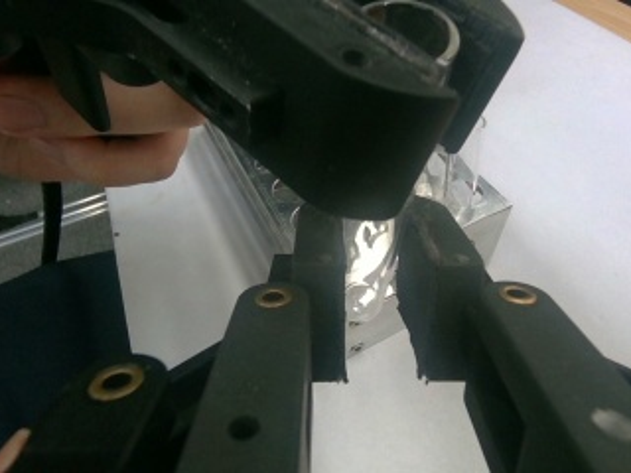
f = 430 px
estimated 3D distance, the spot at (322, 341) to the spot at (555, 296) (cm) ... 21
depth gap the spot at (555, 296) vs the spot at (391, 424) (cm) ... 3
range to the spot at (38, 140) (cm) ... 14
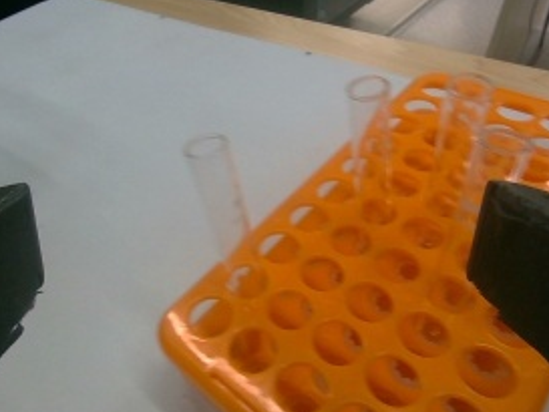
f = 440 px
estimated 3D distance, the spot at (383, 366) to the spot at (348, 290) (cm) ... 3
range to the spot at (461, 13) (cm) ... 206
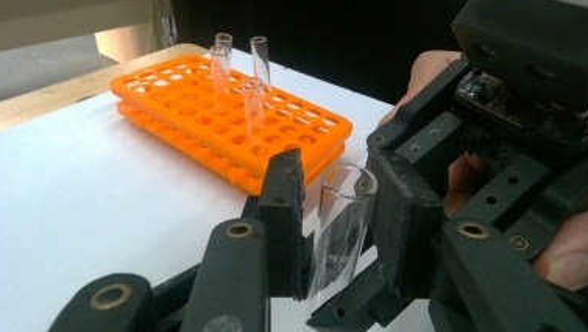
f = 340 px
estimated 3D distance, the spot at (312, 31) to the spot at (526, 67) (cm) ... 114
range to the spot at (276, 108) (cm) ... 36
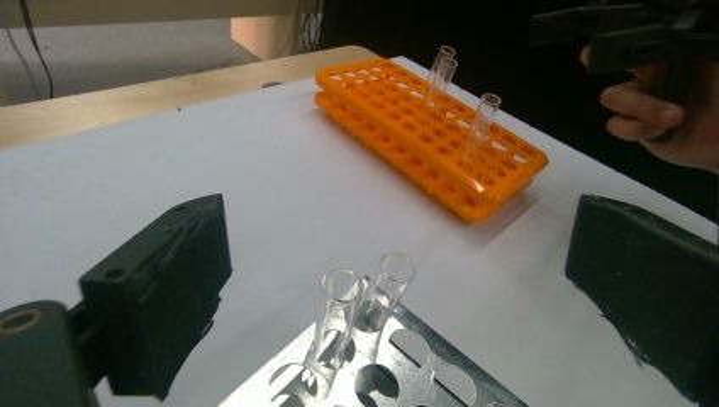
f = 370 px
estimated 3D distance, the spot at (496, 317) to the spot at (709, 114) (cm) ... 22
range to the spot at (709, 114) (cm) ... 28
